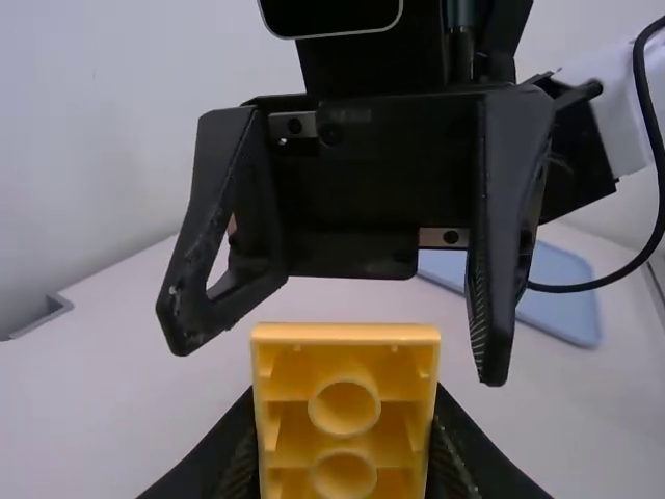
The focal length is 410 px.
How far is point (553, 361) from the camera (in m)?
0.50
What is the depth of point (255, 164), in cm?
13.0
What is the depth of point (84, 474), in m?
0.28
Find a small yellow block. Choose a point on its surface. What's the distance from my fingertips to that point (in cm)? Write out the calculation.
Where the fingertips would meet: at (343, 400), depth ~ 9.5 cm
Small yellow block: at (345, 392), depth ~ 7.2 cm
Ahead = object depth - fingertip depth = 7.2 - 9.5 = -2.3 cm
Right of the fingertips ~ 0.0 cm
Down from the fingertips ~ -1.0 cm
Distance = sqrt(ahead**2 + right**2 + down**2) = sqrt((-2.3)**2 + 0.0**2 + (-1.0)**2) = 2.5 cm
